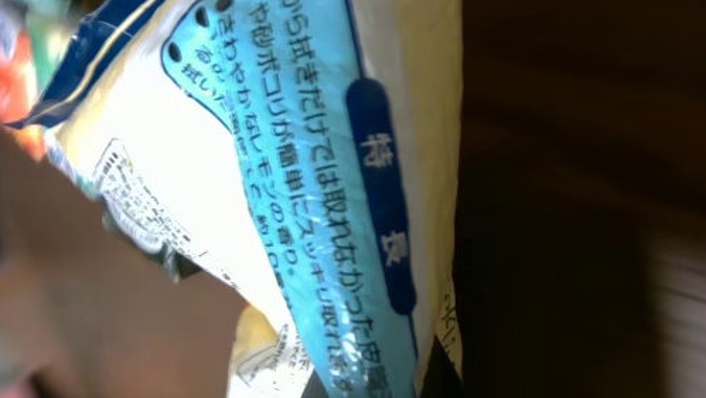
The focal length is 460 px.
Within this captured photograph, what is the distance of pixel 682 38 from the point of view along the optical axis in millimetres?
79

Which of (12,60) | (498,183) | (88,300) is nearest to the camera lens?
(498,183)

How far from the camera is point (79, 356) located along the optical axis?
1.427 feet

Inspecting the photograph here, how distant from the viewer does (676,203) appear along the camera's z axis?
86mm

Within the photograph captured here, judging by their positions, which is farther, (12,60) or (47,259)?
(47,259)

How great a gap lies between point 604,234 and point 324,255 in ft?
0.223

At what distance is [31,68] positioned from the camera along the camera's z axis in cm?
22.3

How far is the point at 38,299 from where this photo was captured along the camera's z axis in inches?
18.91

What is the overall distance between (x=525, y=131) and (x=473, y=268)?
39 mm

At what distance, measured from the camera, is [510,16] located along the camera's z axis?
0.319 feet

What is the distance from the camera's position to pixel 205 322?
0.235 m

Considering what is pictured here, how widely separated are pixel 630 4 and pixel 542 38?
0.017m

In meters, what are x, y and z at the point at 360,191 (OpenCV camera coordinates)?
(0.001, -0.001, 0.060)

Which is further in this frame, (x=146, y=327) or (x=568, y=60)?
(x=146, y=327)

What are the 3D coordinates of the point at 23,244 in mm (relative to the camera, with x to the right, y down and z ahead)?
(-317, 44, 450)

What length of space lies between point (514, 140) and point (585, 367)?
0.057 meters

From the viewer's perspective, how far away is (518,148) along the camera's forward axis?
0.341ft

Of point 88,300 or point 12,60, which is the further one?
point 88,300

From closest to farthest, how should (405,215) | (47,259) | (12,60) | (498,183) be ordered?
(405,215), (498,183), (12,60), (47,259)

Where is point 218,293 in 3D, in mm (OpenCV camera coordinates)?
(-63, 45, 218)

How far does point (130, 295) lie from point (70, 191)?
0.279 feet

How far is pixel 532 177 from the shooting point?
104mm
